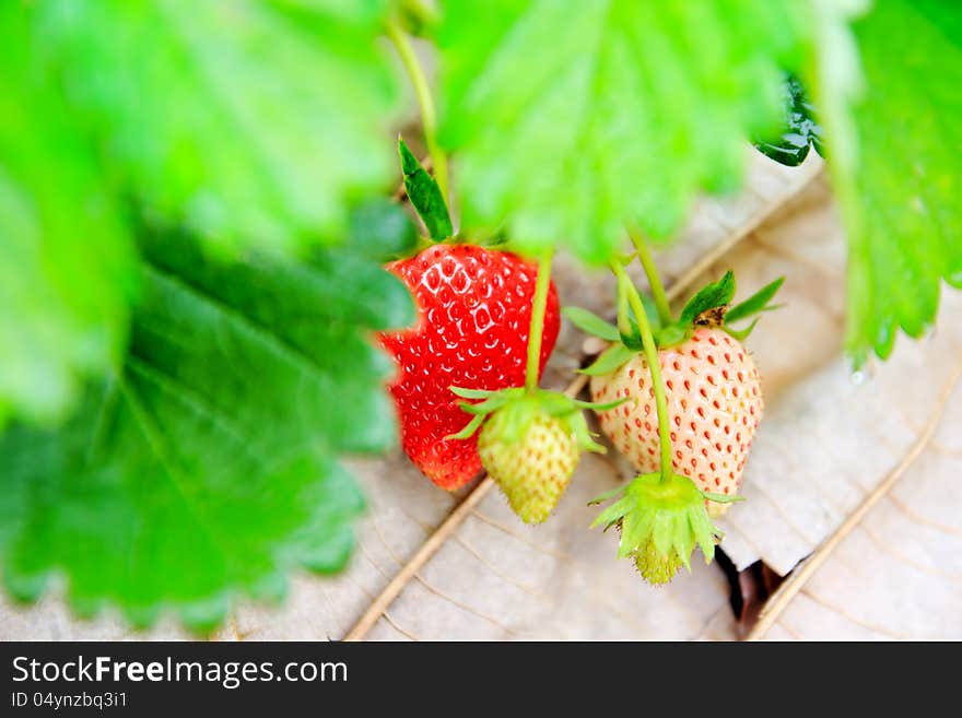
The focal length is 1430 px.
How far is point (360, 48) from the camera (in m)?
0.14
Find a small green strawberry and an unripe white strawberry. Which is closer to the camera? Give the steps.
Small green strawberry: pixel (529, 445), depth ≈ 20.1 cm
Unripe white strawberry: pixel (692, 409), depth ≈ 22.6 cm
Depths: 20.1 < 22.6
Closer to the camera: small green strawberry
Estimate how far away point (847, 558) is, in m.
0.25
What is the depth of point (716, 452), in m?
0.23
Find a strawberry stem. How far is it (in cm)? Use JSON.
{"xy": [653, 365], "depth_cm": 20.4}
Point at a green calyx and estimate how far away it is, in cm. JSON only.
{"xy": [673, 328], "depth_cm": 22.8}
